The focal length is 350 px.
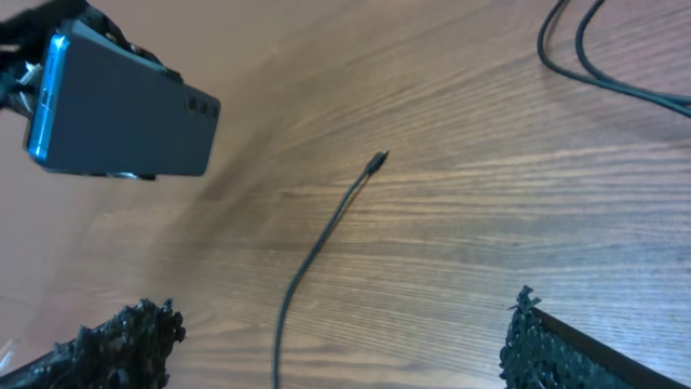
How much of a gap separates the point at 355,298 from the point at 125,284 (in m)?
0.462

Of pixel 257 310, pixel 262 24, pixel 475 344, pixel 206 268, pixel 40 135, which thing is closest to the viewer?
pixel 40 135

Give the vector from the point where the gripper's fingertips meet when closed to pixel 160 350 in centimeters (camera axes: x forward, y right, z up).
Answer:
(-0.6, -4.6, -0.5)

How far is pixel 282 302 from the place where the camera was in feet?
1.129

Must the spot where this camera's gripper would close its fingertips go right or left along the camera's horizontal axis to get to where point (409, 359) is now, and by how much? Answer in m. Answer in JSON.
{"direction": "right", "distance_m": 0.047}

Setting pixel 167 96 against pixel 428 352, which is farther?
pixel 167 96

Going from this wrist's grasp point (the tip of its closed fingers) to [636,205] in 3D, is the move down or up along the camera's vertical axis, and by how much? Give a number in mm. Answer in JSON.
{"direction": "up", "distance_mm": 27}

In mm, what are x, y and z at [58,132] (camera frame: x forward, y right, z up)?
(194, -158, 34)

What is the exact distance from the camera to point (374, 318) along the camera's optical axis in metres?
0.277

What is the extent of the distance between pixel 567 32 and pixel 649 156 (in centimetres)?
14.6

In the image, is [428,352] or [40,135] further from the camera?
[428,352]

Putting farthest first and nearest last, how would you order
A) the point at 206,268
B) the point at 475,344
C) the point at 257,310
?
the point at 206,268, the point at 257,310, the point at 475,344

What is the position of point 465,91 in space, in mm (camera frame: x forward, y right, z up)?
(345, 122, 100)

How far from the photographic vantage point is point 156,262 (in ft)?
1.792

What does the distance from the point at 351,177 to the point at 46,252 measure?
0.820 metres

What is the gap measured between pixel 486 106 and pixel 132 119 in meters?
0.289

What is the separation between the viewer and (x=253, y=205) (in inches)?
18.25

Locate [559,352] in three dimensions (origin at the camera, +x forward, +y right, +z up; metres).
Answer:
(0.074, 0.046, -0.034)

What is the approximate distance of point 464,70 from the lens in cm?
36.0

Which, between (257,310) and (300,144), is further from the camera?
(300,144)

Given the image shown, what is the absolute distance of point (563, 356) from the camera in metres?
0.073

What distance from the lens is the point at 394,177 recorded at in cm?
34.2

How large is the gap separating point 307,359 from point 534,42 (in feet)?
1.153

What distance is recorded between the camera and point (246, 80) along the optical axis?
71.8 cm

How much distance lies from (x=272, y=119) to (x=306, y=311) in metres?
0.336

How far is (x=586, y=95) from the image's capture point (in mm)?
268

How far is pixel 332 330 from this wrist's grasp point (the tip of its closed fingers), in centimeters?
21.6
